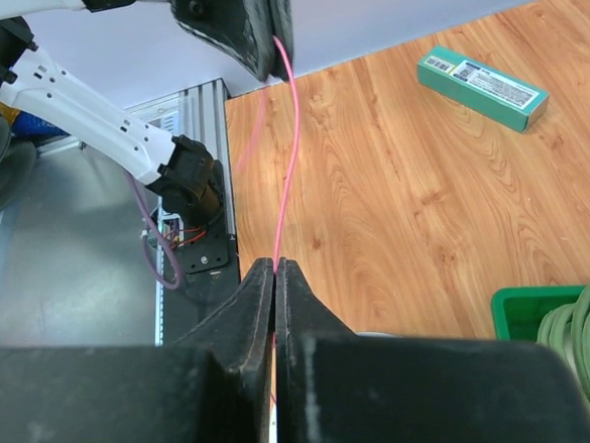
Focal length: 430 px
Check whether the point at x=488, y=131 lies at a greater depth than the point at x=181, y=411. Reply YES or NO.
YES
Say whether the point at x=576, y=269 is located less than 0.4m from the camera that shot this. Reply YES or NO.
NO
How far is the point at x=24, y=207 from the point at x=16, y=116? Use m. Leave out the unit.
0.200
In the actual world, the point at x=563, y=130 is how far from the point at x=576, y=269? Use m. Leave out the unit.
0.207
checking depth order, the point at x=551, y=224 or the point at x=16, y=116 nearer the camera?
point at x=551, y=224
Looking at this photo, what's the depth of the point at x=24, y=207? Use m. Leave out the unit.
0.802
